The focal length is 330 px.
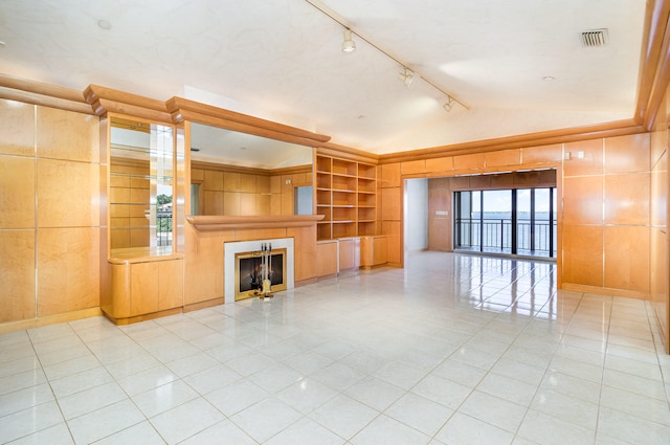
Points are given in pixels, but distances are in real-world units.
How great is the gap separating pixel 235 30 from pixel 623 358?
510cm

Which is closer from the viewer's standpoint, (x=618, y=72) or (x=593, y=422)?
(x=593, y=422)

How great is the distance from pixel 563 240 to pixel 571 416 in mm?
4632

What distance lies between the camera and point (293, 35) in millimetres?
3809

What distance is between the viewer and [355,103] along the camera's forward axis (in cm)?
595

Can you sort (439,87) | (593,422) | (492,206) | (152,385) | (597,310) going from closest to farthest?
(593,422), (152,385), (597,310), (439,87), (492,206)

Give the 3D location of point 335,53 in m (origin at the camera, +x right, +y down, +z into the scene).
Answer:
(0.01, -2.23, 4.34)

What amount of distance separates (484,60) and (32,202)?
19.4 feet

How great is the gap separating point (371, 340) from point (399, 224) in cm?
510

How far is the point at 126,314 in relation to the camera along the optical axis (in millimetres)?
4027

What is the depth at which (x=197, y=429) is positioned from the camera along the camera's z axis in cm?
206

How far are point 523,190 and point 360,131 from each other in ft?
20.3

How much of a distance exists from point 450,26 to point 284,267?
4314mm

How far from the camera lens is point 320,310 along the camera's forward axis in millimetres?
4648

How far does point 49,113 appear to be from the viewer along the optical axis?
13.3 feet

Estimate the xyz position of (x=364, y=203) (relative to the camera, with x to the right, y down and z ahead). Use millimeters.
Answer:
(779, -492, 8570)

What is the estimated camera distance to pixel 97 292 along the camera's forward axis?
445 cm

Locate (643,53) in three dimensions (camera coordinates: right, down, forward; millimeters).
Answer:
(2955, -1615, 3145)

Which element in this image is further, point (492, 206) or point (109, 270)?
point (492, 206)

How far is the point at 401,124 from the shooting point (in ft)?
23.8

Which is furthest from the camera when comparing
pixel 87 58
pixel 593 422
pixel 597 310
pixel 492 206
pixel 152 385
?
pixel 492 206

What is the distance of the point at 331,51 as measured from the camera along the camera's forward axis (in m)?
4.27
